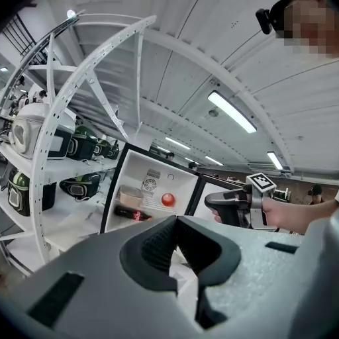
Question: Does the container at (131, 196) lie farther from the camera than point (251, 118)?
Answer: no

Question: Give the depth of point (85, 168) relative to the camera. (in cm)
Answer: 54.8 cm

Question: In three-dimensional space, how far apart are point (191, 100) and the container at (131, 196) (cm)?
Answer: 238.9 cm

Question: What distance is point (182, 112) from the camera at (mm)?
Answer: 2578 mm

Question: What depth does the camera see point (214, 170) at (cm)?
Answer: 499.2 cm

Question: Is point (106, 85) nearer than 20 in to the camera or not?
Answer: no

